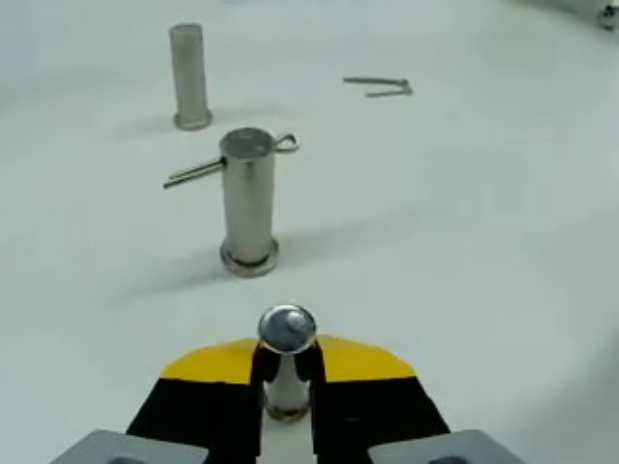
**Question:** What's the distance to the spot at [102, 54] from the camera position?
**Answer:** The camera's distance to the spot at [102, 54] comes out to 12.2 in.

**Question:** I'd like the distance from the camera to the spot at [190, 306].
**Answer:** The distance from the camera to the spot at [190, 306] is 6.5 in.

**Question:** How far into the scene is the spot at [390, 329], counting from the camera?
**Answer:** From the viewpoint of this photo, the spot at [390, 329] is 6.6 in away.

**Question:** Which of the spot at [442, 10] or the spot at [426, 350] is the shorter distance from the camera?
**Answer:** From the camera's viewpoint, the closer of the spot at [442, 10] and the spot at [426, 350] is the spot at [426, 350].

